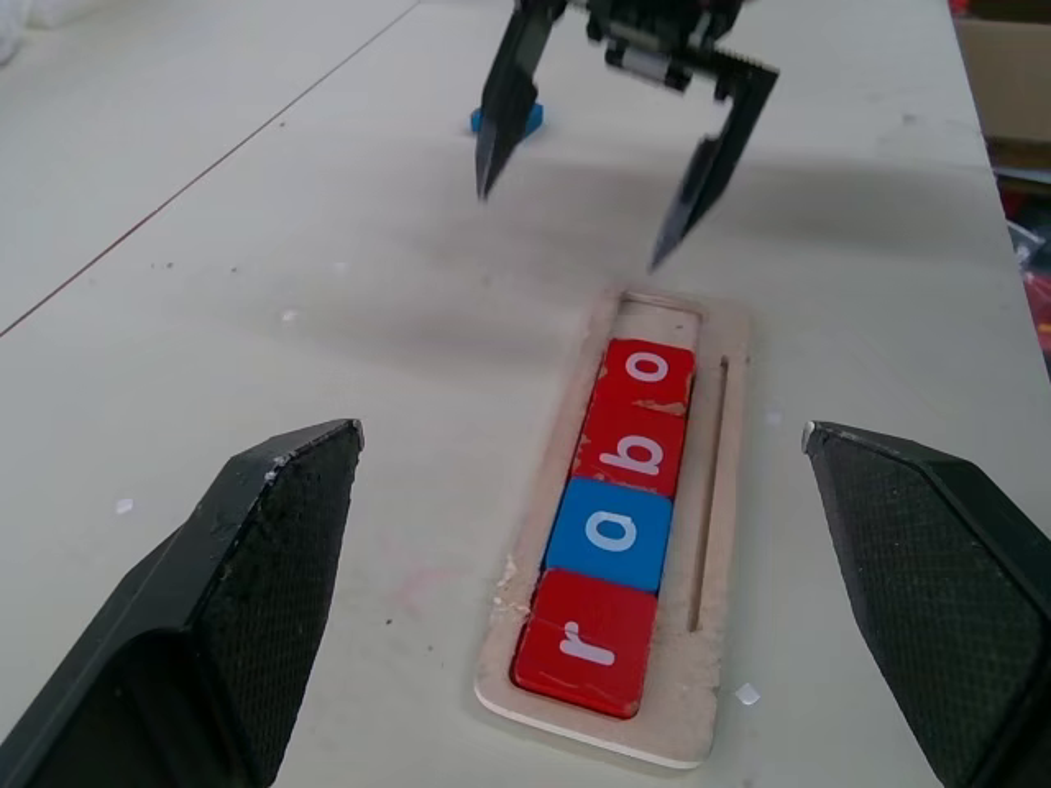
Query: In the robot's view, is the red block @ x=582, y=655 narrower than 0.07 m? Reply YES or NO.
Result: YES
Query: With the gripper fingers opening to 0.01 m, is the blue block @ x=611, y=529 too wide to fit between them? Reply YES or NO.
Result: YES
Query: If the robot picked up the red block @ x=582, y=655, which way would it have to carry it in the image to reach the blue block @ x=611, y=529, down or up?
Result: up
